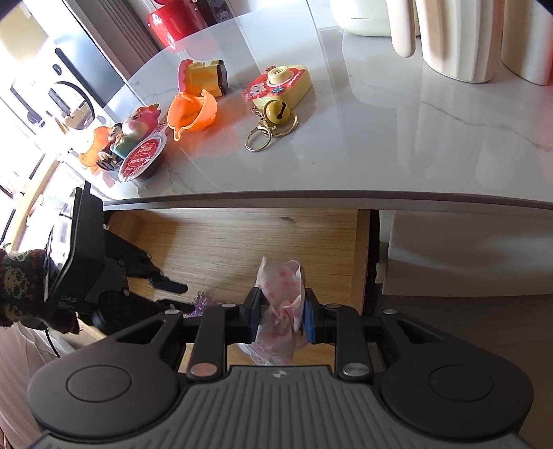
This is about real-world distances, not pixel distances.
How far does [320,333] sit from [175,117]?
21.0 cm

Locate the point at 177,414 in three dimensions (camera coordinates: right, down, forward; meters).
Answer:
(-0.018, 0.037, 0.040)

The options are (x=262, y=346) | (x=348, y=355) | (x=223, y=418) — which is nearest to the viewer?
(x=223, y=418)

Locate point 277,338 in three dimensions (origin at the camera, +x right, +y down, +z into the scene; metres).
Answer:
(0.005, 0.051, 0.112)

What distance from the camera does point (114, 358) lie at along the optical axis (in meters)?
0.052

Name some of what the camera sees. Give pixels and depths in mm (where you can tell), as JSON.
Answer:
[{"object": "drawer", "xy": [242, 242]}, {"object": "white marble countertop", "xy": [380, 138]}, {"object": "knitted sleeve", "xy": [17, 287]}, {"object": "purple toy", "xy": [204, 301]}, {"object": "bell keyring", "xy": [280, 83]}, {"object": "yellow block toy", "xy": [204, 78], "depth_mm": 211}]

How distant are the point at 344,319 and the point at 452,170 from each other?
101 millimetres

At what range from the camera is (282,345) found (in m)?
0.111

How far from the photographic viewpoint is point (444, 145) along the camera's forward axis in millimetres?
119

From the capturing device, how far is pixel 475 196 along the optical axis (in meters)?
0.100

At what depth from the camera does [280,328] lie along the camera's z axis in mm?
113

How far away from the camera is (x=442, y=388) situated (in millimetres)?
40

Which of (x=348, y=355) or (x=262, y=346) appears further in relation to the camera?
(x=262, y=346)

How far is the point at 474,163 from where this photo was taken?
104 mm

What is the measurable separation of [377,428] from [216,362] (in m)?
0.042

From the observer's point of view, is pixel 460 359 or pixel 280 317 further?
pixel 280 317

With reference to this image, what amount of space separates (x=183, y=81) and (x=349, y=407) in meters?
0.264

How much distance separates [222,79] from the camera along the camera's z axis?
0.217 metres
